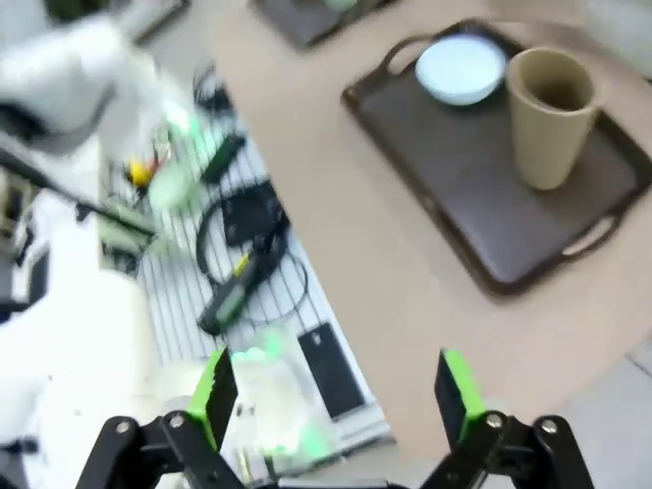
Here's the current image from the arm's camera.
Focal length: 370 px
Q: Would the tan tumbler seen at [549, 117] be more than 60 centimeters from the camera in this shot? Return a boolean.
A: false
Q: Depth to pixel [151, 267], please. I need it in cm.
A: Around 80.8 centimeters.
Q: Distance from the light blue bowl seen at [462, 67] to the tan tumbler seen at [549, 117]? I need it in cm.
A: Around 21.2 centimeters.
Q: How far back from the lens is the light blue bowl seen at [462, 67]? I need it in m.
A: 0.427 meters or so.
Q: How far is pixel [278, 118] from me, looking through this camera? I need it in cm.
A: It's roughly 59.8 centimeters from the lens.
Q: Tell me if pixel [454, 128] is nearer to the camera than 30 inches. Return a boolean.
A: true
